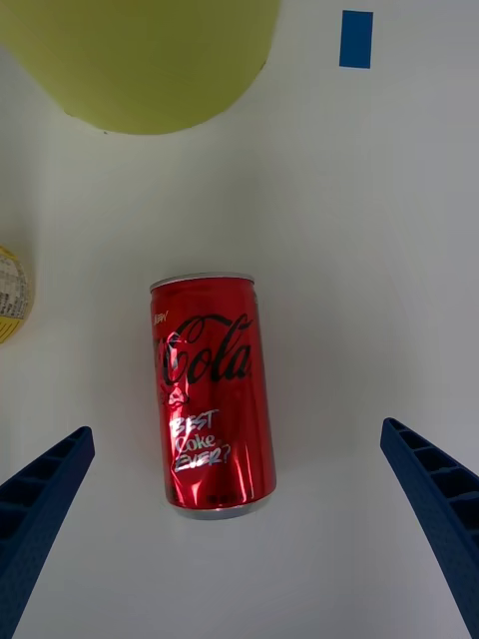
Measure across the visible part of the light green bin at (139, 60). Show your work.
Actual span ~ 13.0 cm
Edge pixels: (24, 67), (262, 67)
Span in the image = 262 - 24 = 238 px
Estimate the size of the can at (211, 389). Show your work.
Actual span ~ 9.9 cm
Edge pixels: (200, 277), (223, 511)
Span in the image = sqrt((223 - 200)**2 + (511 - 277)**2) = 235 px
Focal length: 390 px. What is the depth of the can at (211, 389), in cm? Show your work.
Depth = focal length * actual span / span in the image = 390 * 9.9 / 235 = 16.4 cm
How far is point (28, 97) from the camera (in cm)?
23.4
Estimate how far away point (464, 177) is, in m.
0.23
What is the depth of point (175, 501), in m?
0.17
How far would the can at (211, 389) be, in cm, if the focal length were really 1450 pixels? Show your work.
Depth = focal length * actual span / span in the image = 1450 * 9.9 / 235 = 61.1 cm
